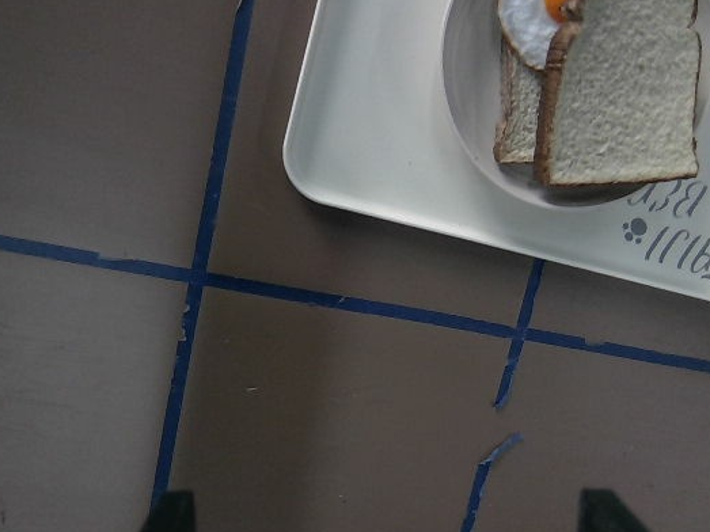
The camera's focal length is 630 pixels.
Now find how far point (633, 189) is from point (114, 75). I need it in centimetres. That's roughly 35.3 centimetres.
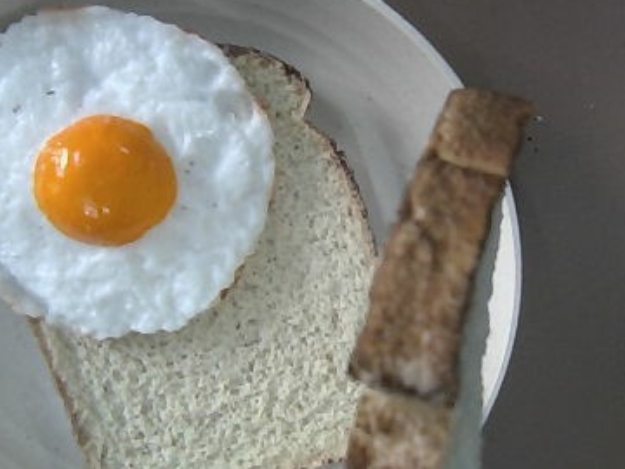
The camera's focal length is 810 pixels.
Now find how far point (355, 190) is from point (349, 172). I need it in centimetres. That's roughly 0.5 centimetres.
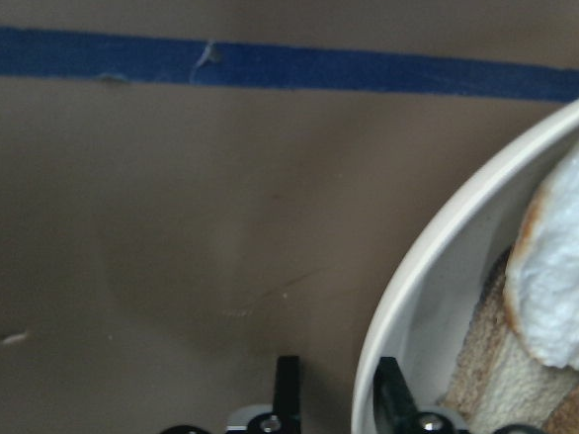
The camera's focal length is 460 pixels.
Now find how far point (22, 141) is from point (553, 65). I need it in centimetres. That's roughly 14.2 centimetres.
